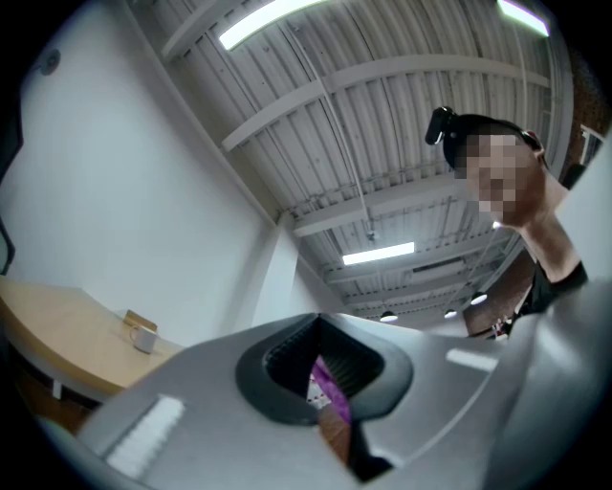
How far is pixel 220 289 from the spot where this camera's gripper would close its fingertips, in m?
1.495

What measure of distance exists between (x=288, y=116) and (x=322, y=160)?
690 millimetres

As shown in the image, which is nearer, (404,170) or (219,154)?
(219,154)

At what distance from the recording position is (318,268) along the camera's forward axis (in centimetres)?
338.7

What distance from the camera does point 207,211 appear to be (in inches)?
49.69

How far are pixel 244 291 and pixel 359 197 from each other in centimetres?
200.4

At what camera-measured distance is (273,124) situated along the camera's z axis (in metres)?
1.422

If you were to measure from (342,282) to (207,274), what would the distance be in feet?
11.523

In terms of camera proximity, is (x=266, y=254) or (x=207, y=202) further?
(x=266, y=254)

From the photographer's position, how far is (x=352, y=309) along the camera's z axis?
4630 mm

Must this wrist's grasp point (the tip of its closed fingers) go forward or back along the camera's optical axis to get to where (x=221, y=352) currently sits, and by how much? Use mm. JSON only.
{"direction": "back", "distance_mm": 53}

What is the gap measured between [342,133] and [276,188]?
120.7cm

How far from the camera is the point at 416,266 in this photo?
112.77 inches

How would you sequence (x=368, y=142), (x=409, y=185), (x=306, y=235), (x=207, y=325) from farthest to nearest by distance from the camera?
(x=306, y=235)
(x=409, y=185)
(x=368, y=142)
(x=207, y=325)

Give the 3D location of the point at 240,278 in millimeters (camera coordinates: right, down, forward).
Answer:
(-812, 389, 1477)

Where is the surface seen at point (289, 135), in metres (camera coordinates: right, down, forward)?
(-0.300, -1.323, 1.516)

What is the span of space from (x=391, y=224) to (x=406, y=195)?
780 mm

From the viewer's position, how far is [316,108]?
127.0 centimetres

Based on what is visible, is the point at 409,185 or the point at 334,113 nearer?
the point at 334,113

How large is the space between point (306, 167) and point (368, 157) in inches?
32.83

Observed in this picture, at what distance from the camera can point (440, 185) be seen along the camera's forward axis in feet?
5.048

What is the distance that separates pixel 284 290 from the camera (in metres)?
1.758

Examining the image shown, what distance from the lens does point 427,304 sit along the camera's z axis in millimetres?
3665

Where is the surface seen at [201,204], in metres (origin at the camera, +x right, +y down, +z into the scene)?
(-1.119, -0.387, 1.199)

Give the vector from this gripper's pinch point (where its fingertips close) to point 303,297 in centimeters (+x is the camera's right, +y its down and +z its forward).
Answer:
(-19.7, 96.7, 250.3)

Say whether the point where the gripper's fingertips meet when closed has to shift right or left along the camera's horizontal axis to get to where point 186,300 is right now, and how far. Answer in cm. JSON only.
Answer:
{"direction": "left", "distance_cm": 104.4}

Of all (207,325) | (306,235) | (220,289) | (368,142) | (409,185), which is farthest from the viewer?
(306,235)
